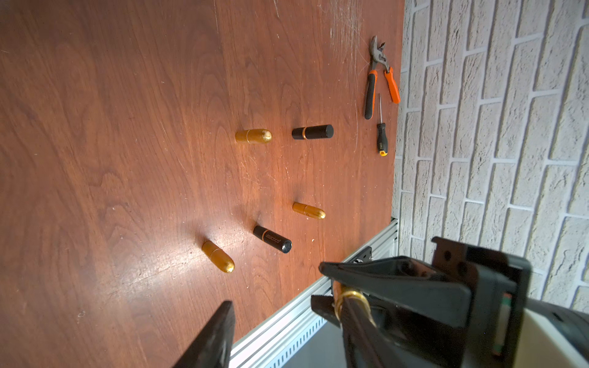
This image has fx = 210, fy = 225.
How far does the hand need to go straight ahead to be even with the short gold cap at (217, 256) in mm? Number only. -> 142
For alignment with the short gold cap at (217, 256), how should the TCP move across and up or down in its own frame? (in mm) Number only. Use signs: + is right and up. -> [-94, -107]
